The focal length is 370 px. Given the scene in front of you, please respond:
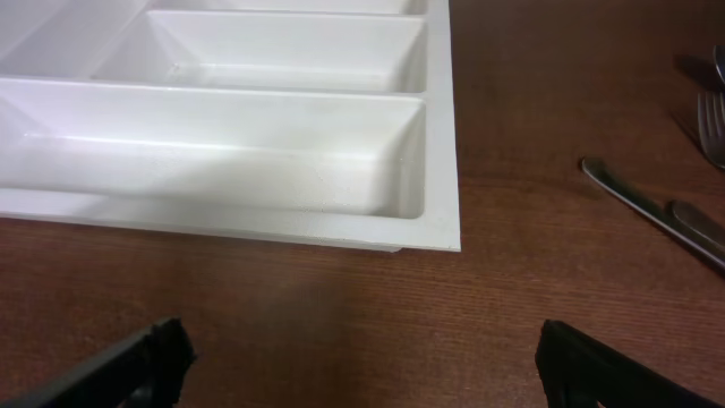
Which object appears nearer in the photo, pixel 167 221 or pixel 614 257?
pixel 167 221

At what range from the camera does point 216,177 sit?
25.9 cm

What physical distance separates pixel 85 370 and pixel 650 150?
0.346 metres

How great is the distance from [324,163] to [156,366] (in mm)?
197

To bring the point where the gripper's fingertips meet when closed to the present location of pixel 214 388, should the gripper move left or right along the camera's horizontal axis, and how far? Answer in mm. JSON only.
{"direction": "left", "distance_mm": 73}

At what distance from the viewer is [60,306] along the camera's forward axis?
0.211 m

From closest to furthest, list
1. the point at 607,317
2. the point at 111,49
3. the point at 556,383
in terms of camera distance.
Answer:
the point at 556,383
the point at 607,317
the point at 111,49

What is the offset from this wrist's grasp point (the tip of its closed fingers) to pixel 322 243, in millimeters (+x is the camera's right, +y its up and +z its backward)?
(-18, 15, -83)

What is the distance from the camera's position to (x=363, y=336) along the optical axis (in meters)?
0.198

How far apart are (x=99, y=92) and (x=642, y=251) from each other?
375mm

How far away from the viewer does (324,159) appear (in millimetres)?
269

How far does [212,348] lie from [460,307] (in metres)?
0.137

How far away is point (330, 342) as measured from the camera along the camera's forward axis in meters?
0.196

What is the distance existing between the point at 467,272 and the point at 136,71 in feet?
0.984

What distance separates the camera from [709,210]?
0.241 m

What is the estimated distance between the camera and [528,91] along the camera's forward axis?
316 millimetres

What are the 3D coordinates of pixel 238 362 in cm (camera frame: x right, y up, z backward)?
(-6.3, -8.3, -19.2)

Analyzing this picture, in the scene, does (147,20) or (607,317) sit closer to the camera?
(607,317)

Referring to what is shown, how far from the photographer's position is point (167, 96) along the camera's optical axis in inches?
9.97

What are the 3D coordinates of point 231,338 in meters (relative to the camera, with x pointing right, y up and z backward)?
(-0.069, -0.074, -0.199)

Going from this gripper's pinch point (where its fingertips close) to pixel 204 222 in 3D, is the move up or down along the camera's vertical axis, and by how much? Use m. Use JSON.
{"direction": "up", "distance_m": 0.025}

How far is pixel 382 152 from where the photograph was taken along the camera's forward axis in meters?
0.265

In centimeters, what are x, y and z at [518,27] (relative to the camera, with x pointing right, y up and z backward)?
(16.4, 18.1, -37.6)

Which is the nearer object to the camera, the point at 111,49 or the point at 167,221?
the point at 167,221

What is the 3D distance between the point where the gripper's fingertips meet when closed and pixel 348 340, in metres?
0.110

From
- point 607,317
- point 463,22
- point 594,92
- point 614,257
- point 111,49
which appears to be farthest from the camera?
point 463,22

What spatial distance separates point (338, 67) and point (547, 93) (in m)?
0.184
